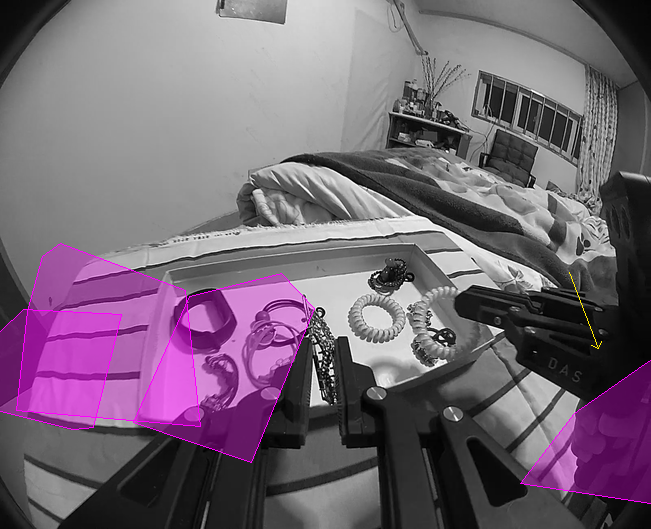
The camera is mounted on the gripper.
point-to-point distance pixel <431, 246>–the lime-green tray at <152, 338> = 35.5 centimetres
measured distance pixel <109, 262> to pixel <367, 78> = 204.2 centimetres
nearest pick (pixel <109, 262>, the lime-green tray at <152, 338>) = The lime-green tray at <152, 338>
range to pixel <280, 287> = 25.3 centimetres
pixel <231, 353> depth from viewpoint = 18.8 centimetres
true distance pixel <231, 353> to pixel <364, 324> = 11.8 centimetres
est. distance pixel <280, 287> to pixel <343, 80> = 174.5 centimetres
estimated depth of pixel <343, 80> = 131.0 centimetres
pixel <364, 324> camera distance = 21.9 centimetres
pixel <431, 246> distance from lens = 33.7 centimetres
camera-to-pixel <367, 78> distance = 144.3 centimetres
